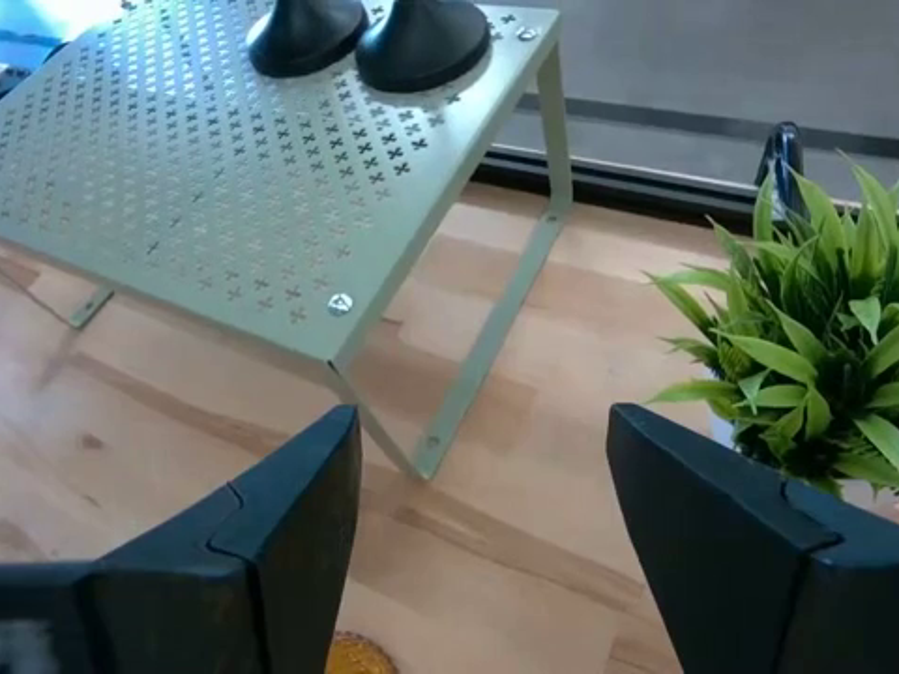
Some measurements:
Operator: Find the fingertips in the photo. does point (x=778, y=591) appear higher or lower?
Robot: Lower
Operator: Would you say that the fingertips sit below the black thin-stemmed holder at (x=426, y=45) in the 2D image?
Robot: Yes
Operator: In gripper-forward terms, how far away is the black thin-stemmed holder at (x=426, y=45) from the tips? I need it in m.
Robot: Around 0.210 metres
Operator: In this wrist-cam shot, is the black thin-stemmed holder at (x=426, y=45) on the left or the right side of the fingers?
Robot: Left
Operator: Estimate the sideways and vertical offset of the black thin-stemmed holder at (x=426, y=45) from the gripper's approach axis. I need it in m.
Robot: Left 0.015 metres; up 0.083 metres
